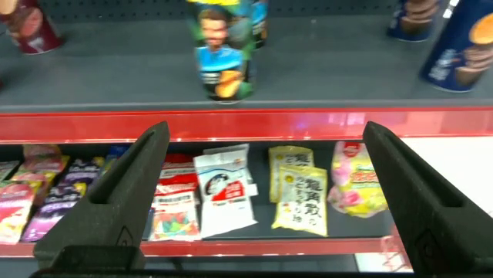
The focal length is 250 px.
Width-wise, the white pack near (219, 167) comes in at 0.118 m.
The white pack near (219, 167) has a depth from the camera of 0.708 m.
The length of the white pack near (219, 167) is about 0.211 m.
The camera sees the dark patterned can near (36, 39) at a depth of 0.421 m.
